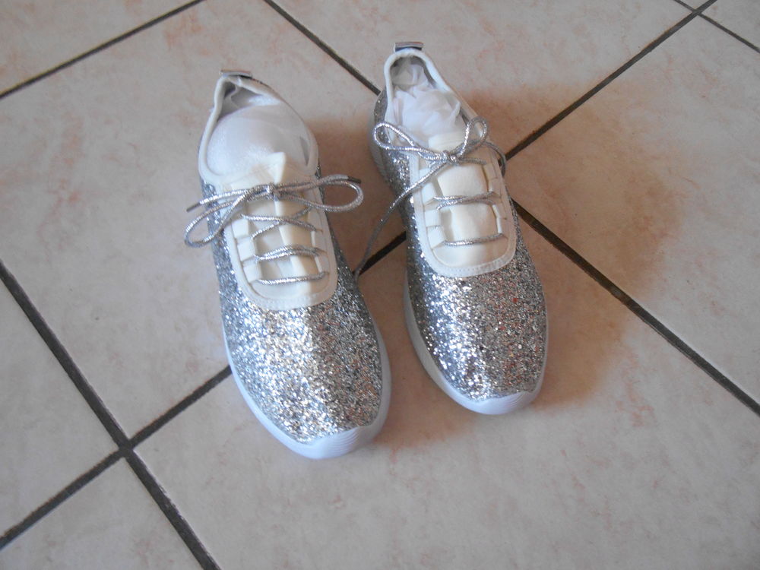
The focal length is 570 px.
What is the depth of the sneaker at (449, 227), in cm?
40.3
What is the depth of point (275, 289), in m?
0.333
